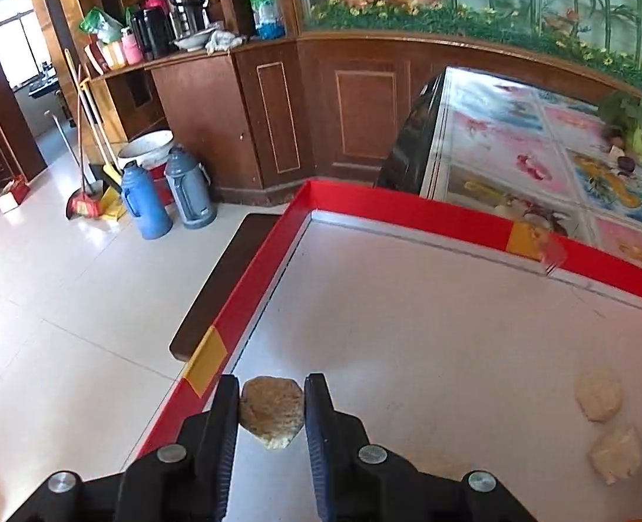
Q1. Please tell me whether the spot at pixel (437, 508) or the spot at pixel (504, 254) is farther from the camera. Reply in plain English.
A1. The spot at pixel (504, 254) is further away.

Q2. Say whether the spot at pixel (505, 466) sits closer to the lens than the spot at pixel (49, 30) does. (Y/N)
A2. Y

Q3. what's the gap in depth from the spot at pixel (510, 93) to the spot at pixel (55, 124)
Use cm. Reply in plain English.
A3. That's about 268.7 centimetres.

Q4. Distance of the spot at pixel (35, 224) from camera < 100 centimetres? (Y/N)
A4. N

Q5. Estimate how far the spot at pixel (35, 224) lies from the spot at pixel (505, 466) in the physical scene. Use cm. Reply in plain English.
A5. The distance is about 255.0 centimetres.

